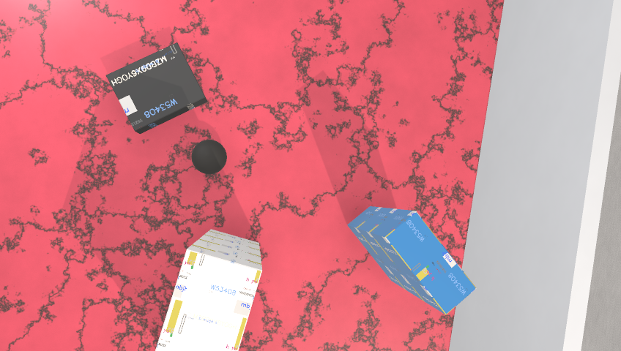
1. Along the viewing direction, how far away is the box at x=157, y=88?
Estimated at 55.7 cm.
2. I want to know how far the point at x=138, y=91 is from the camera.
The depth is 55.5 cm.
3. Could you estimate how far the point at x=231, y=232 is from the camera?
It's roughly 58.9 cm from the lens.
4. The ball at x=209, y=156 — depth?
Maybe 55.0 cm.
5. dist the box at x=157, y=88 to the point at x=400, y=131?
roughly 29.3 cm
